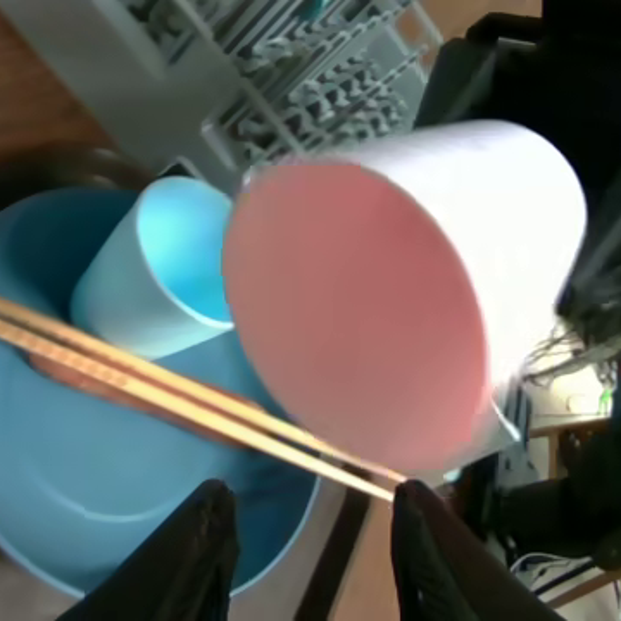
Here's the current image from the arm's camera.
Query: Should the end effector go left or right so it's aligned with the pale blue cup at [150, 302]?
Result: In this image, the pale blue cup at [150, 302] sits on the gripper's left.
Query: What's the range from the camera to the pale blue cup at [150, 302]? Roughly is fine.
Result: From where the picture was taken, the pale blue cup at [150, 302] is about 24 cm away.
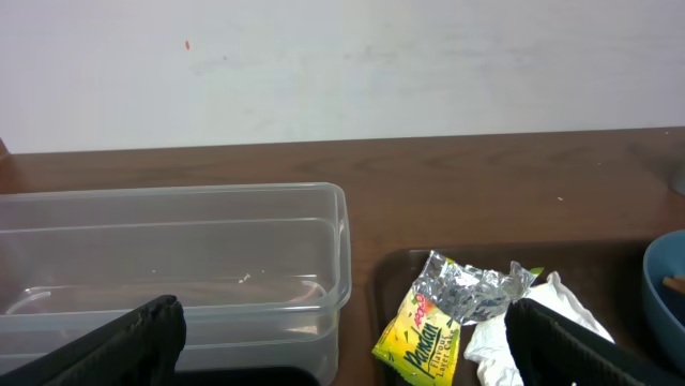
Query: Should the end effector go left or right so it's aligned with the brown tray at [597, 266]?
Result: In this image, the brown tray at [597, 266] sits on the gripper's right.
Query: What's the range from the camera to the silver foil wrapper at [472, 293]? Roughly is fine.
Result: From where the picture was taken, the silver foil wrapper at [472, 293] is about 29 cm away.
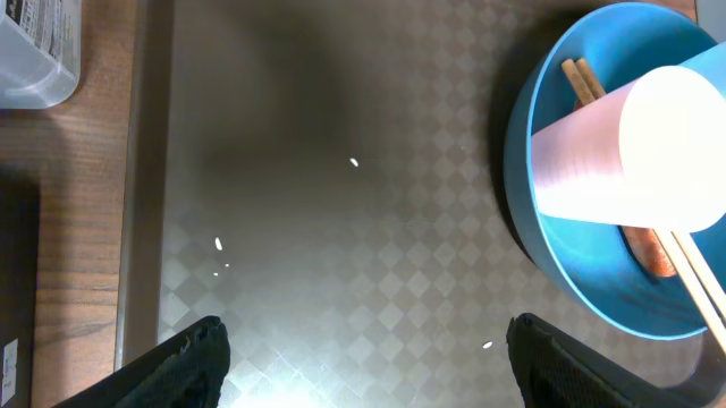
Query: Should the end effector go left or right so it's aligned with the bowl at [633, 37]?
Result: In this image, the bowl at [633, 37] sits on the gripper's right.
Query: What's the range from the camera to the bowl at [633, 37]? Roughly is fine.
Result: From where the picture was taken, the bowl at [633, 37] is about 24 cm away.
